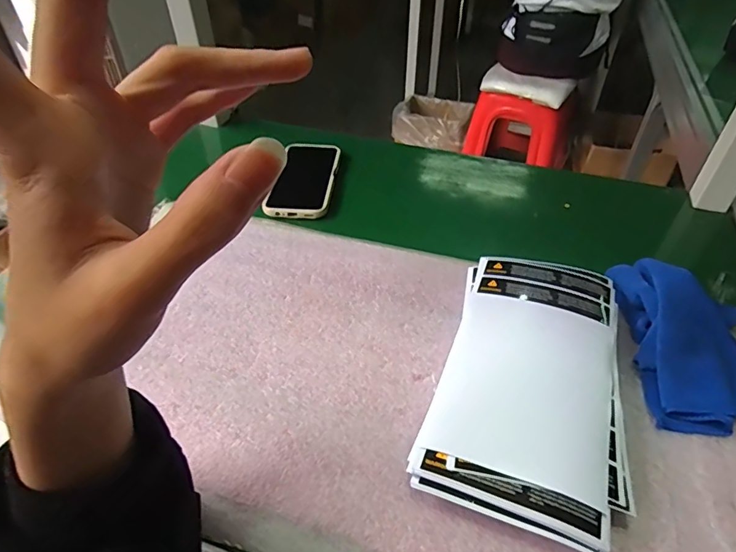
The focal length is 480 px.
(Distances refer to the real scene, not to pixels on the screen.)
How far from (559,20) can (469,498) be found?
5.051 feet

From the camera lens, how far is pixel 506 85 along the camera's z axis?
1569 mm

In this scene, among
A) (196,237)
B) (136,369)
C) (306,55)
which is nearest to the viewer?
(196,237)

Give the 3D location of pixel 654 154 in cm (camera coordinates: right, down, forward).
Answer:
(70.0, -29.5, 115.4)

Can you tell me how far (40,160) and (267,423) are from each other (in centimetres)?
29.8

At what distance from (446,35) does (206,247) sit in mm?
2499

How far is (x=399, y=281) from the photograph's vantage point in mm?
505

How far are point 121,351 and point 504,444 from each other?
0.902 ft

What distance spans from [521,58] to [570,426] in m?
1.484

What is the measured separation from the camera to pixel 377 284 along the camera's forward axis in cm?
50.2

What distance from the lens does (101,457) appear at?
0.718 feet

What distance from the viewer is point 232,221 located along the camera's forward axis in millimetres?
125

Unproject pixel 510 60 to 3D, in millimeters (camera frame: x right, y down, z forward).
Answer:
(473, -714, 1576)

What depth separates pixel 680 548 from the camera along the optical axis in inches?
12.59

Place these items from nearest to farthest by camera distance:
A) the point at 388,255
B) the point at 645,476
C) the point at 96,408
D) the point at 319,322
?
the point at 96,408 → the point at 645,476 → the point at 319,322 → the point at 388,255

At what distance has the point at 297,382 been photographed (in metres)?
0.415

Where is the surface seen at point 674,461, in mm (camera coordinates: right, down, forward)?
(237, 144, 365)

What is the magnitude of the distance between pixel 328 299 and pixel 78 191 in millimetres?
368

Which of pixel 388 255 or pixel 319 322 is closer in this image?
pixel 319 322

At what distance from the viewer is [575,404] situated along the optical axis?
0.364 m

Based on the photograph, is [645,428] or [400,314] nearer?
[645,428]

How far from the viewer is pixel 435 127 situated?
1872 mm

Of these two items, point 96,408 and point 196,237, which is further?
point 96,408
